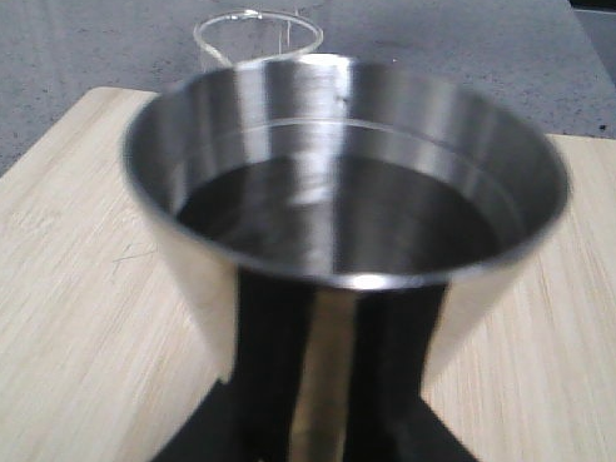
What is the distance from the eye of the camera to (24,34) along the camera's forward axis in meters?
0.43

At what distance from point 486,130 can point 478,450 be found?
11.1 cm

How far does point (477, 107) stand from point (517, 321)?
133 millimetres

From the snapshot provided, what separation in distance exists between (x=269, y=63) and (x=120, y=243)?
156mm

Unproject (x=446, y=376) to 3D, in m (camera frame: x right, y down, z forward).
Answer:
(0.042, 0.044, 0.190)

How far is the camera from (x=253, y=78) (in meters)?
0.09

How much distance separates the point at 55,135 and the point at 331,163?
227mm

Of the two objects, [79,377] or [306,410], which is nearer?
[306,410]

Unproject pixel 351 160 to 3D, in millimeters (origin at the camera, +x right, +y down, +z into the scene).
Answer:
(7, -12, 102)

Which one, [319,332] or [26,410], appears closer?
[319,332]

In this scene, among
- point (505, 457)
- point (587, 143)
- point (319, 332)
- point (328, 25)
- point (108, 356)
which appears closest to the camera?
point (319, 332)

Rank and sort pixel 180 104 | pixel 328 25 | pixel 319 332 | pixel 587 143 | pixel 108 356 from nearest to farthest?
pixel 319 332
pixel 180 104
pixel 108 356
pixel 587 143
pixel 328 25

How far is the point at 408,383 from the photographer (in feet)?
0.22

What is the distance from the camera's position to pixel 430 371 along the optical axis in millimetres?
68

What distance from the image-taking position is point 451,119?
0.314 feet

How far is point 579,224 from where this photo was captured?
0.820ft

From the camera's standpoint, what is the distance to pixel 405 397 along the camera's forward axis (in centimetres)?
7.1

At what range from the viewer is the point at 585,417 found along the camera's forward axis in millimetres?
181

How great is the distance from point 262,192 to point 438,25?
0.43 m

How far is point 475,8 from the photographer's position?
0.52 metres

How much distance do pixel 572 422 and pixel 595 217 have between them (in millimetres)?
105

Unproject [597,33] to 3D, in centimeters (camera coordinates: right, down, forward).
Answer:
(35.0, -23.9, 74.3)

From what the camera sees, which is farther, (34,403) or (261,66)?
(34,403)
